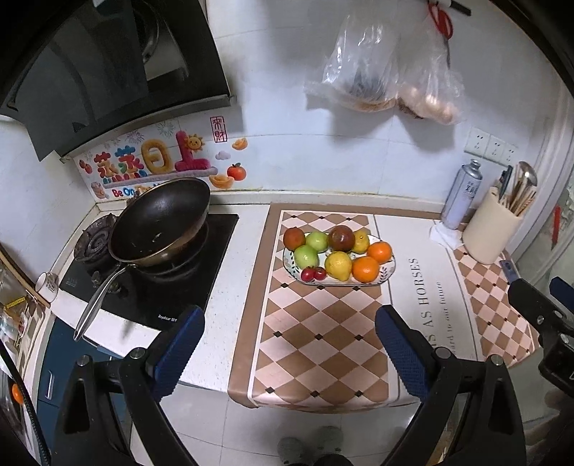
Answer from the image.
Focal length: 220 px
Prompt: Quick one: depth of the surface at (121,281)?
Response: About 511 mm.

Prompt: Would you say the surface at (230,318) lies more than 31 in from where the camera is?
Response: No.

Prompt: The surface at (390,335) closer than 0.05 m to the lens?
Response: No.

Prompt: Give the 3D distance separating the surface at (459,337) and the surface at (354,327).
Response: About 271 mm.

